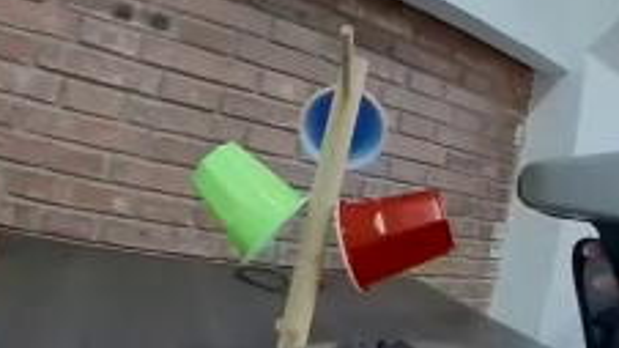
Looking at the green cup at x=245, y=198, how wide is it?
[A] 3.5 cm [B] 5.3 cm
B
Does the width of the red cup at x=387, y=237 exceed 9.2 cm?
[A] No [B] Yes
A
Estimate the physical length of the red cup at x=387, y=237 from the picture.
[A] 5.7 cm [B] 8.0 cm
B
Determine the distance from the green cup at x=245, y=198 to the red cup at x=387, y=237.
[A] 3.4 cm [B] 6.0 cm [C] 10.7 cm [D] 19.1 cm
C
Give me the range from the camera to the blue cup at x=313, y=124.
[A] 92.0 cm [B] 56.3 cm [C] 34.4 cm
C
Give the depth of the green cup at x=245, y=198 relative to the camera.
[A] 17.3 cm [B] 29.3 cm
B
